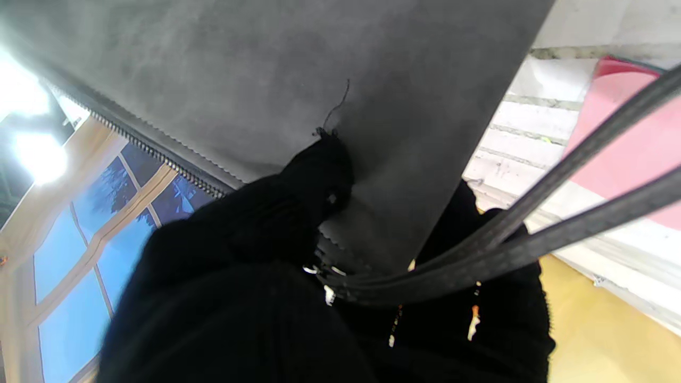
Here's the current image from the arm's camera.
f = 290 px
Of point [79, 50] and point [433, 162], which has the smaller depth? Tell me briefly.

Should be point [433, 162].

From the camera, how far is point [398, 194]? Tell me briefly.

Close to 12cm.

what depth is point [402, 172] at
Answer in a sentence.

It's 12cm away.

Of point [550, 220] and point [383, 27], which is a longer way from the camera? Answer in a sentence.

Point [550, 220] sits farther back.

At what distance from the camera does point [396, 247] appear? Answer in a sentence.

Point [396, 247] sits about 12cm away.

In three-dimensional space, how far apart are point [398, 194] and point [550, 220]? Tell me briefly.

roughly 33cm

